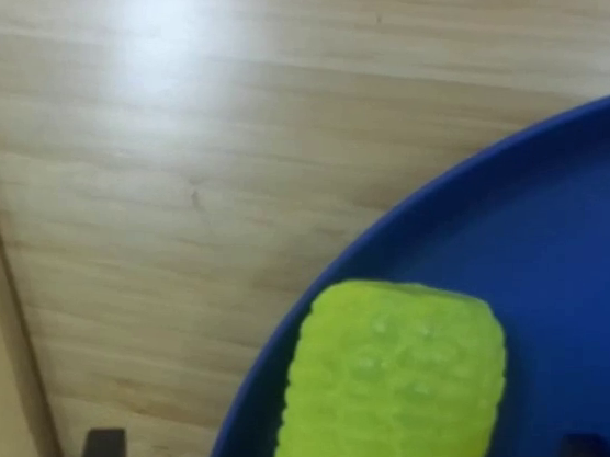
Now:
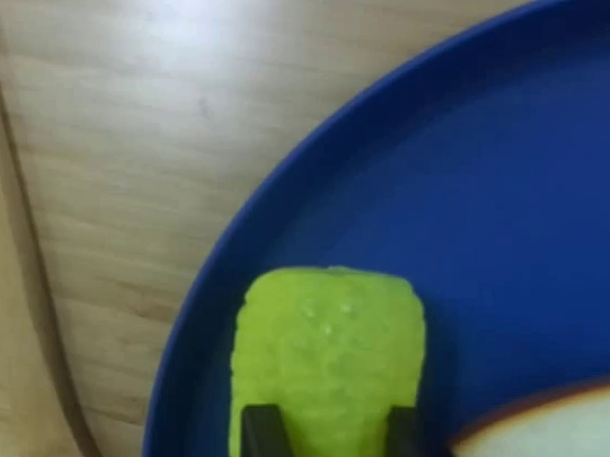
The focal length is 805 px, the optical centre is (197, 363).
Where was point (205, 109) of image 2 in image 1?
[197, 201]
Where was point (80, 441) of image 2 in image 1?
out of view
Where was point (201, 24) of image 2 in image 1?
[190, 117]
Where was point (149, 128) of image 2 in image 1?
[141, 222]
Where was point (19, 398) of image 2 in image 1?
out of view
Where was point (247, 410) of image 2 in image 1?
moved
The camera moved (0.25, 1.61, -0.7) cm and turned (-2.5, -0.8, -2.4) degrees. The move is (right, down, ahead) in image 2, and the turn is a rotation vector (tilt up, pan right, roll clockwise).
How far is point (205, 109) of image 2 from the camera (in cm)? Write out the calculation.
In image 1: (197, 201)
Lens distortion: small
Corrected for the turn = (197, 201) rotated by (2.5, 0.8, 2.4) degrees = (216, 164)
Parallax in y = 164 - 109 = 55 px
Pixels from centre = 164 - 363 = -199 px
Depth = (focal length * move down - pixels from centre * move ahead) / parallax = (805 * 1.61 - (-199) * (-0.7)) / 55 = (1296.05 - 139.3) / 55 = 1156.75 / 55 = 21.0 cm
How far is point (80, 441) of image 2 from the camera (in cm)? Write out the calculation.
In image 1: out of view, so can't triangulate
Depth ~ 22.9 cm
